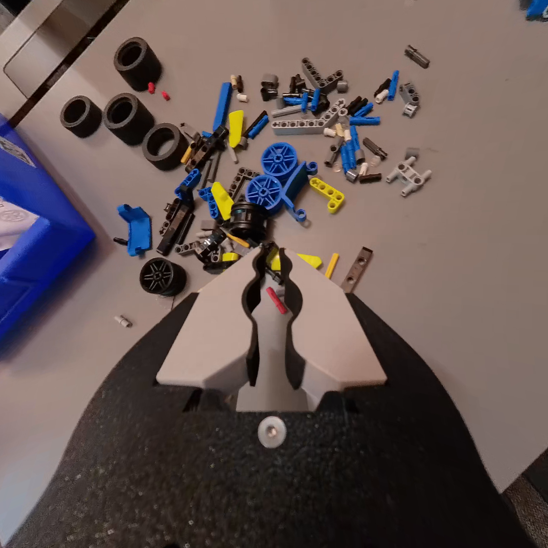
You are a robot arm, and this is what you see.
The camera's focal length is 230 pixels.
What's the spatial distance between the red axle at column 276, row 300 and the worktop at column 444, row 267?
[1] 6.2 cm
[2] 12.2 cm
2

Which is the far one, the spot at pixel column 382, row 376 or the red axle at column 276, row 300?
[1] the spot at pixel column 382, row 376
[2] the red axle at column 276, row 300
2

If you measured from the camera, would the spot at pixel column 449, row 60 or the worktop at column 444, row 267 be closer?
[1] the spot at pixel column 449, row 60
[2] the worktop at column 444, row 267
2

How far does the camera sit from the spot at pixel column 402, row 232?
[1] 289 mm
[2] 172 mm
2

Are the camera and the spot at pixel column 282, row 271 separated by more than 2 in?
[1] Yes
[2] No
1

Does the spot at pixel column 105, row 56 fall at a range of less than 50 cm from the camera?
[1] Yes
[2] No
1

